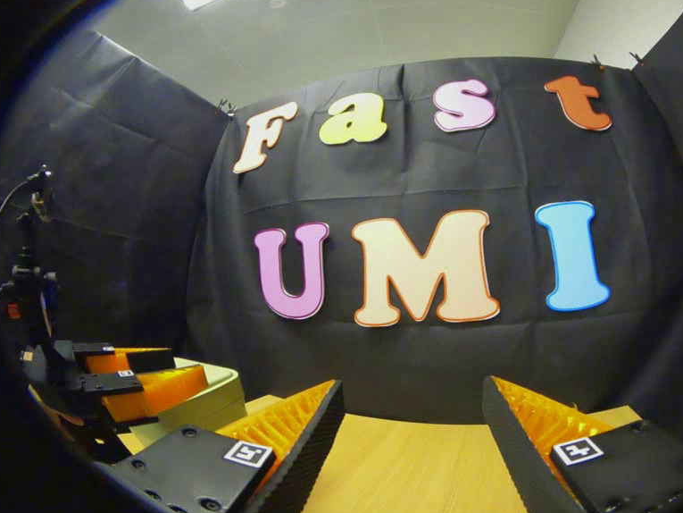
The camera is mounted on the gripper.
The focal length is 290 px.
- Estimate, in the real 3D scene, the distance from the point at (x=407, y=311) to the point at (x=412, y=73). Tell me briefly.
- Close to 0.951 metres.
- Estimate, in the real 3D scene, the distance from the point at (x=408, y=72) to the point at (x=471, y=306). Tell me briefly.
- Close to 0.965 metres.
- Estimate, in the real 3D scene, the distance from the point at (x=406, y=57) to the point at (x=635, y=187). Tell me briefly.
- Close to 2.023 metres.
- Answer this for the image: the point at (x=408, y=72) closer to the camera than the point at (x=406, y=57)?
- Yes
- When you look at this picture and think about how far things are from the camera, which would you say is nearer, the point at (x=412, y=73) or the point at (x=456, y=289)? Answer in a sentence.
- The point at (x=456, y=289) is closer.
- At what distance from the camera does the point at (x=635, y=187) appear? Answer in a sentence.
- I'd estimate 0.426 metres.
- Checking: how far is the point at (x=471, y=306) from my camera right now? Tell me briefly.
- Somewhere near 0.626 metres.
